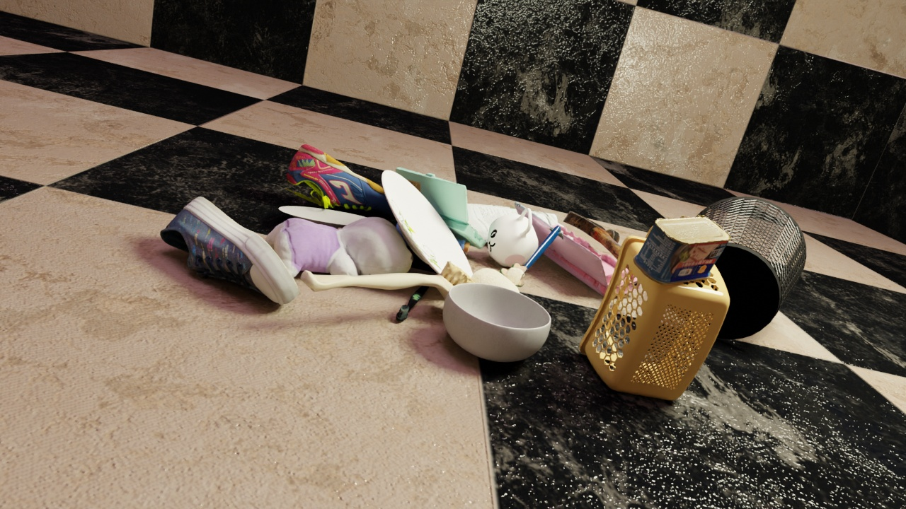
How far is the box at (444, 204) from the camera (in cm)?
116.7
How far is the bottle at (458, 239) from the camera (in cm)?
113.5
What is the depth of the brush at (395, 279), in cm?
81.9
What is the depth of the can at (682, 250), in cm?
74.1
